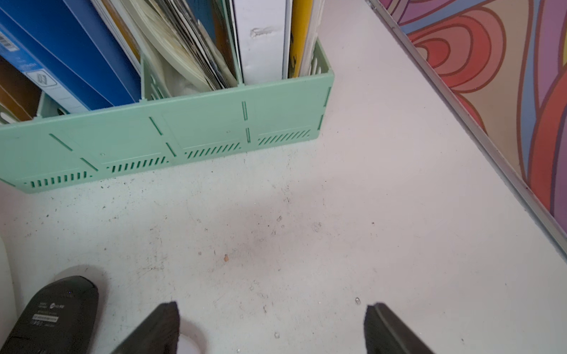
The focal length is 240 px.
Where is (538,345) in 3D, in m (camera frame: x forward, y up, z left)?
(0.213, -0.137, -0.222)

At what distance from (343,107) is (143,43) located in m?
0.23

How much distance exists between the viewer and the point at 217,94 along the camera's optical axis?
0.661 ft

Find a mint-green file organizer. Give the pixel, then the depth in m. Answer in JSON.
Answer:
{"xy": [132, 145], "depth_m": 0.228}

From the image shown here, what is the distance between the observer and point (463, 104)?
1.282 feet

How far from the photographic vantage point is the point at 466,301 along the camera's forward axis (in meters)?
0.23

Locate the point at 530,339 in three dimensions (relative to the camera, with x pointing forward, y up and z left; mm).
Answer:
(215, -134, -218)

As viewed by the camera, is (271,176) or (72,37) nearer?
(72,37)

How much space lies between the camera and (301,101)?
233mm

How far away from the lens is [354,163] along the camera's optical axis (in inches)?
11.12

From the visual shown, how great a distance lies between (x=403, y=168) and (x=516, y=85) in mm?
189

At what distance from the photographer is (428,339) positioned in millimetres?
210

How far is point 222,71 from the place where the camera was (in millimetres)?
233

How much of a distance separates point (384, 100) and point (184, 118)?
0.837 ft

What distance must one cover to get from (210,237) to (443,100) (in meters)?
0.34

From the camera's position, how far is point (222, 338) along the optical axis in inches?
7.97

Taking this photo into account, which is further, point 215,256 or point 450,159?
point 450,159

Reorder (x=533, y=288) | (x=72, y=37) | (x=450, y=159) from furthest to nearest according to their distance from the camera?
(x=450, y=159)
(x=533, y=288)
(x=72, y=37)
